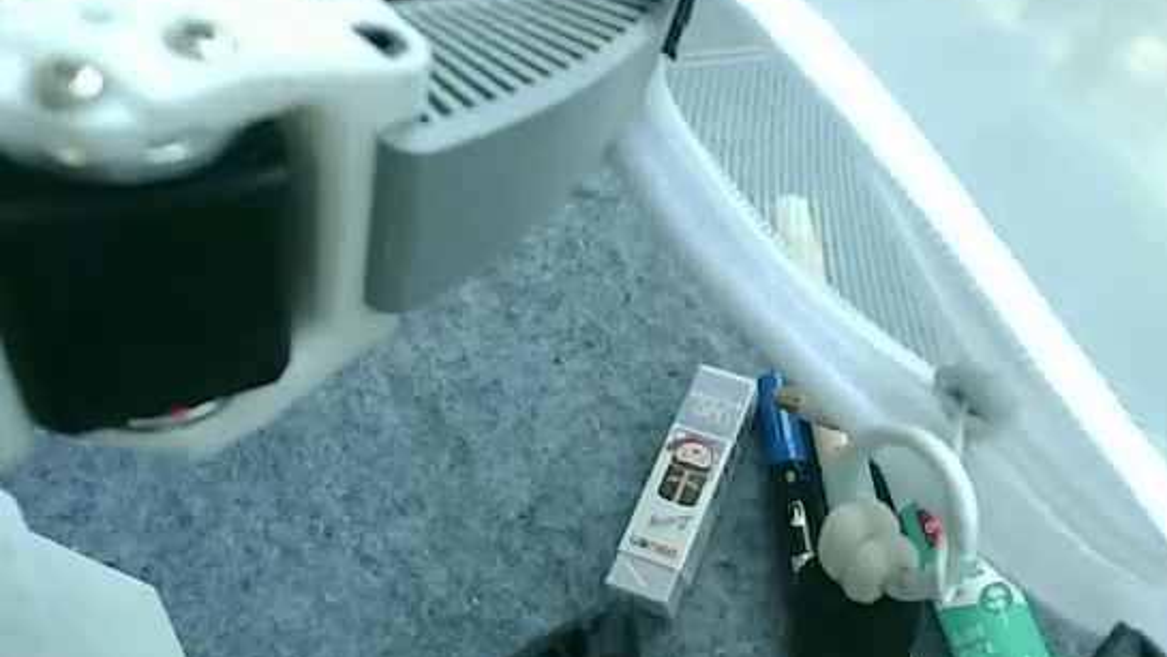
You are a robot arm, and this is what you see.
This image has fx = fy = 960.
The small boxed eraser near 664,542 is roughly 1.8 cm across.
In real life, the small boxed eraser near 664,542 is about 6.1 cm long.
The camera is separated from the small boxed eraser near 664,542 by 22.1 cm.
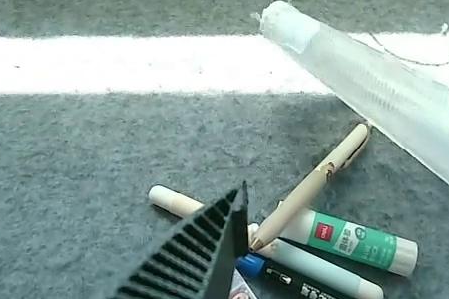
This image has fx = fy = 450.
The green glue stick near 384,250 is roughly 1.9 cm across.
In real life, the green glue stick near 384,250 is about 7.0 cm long.
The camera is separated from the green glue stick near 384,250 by 24.5 cm.
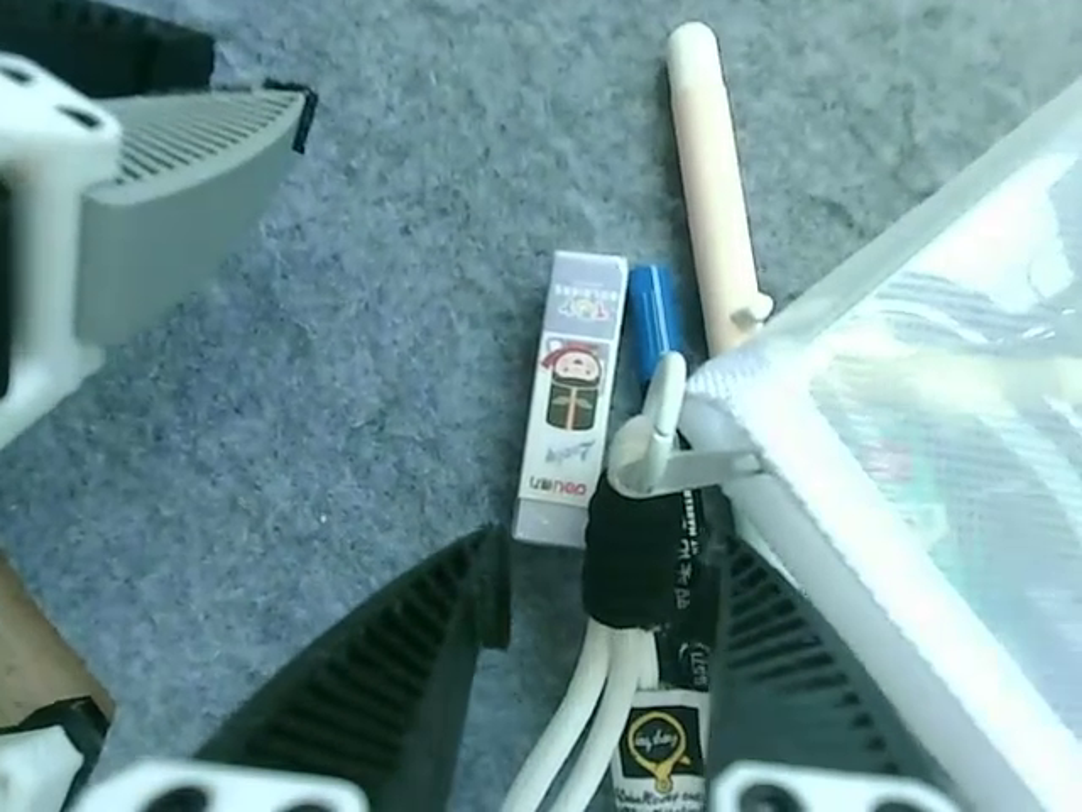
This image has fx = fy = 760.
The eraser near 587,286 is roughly 1.6 cm across.
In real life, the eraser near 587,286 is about 6.0 cm long.
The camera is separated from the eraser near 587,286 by 15.6 cm.
